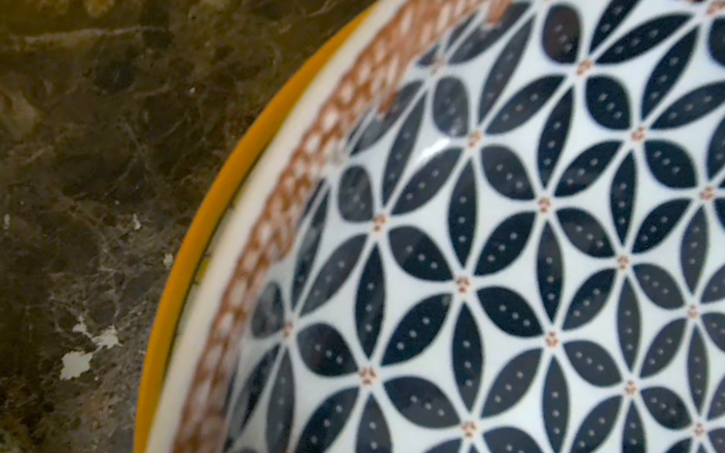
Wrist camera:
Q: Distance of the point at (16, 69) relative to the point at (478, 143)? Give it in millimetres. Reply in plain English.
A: Straight-line distance, the point at (478, 143) to the point at (16, 69): 115 millimeters.
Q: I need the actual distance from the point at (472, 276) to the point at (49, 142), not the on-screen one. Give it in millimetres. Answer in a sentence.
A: distance from the point at (472, 276) to the point at (49, 142) is roughly 110 millimeters
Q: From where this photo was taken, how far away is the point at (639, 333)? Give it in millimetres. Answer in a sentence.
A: The distance between the lens and the point at (639, 333) is 149 millimeters.
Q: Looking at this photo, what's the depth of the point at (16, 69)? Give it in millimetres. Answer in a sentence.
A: Along the camera's viewing axis, the point at (16, 69) is 134 millimeters out.
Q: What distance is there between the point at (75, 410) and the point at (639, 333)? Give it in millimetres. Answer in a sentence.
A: The point at (75, 410) and the point at (639, 333) are 146 millimeters apart.
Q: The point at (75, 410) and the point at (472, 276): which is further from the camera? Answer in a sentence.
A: Of the point at (75, 410) and the point at (472, 276), the camera is farther from the point at (75, 410).
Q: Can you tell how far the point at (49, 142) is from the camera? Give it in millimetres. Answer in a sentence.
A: From the viewpoint of this photo, the point at (49, 142) is 139 millimeters away.
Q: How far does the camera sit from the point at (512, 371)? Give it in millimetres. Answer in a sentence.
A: Measured from the camera, the point at (512, 371) is 131 millimeters away.
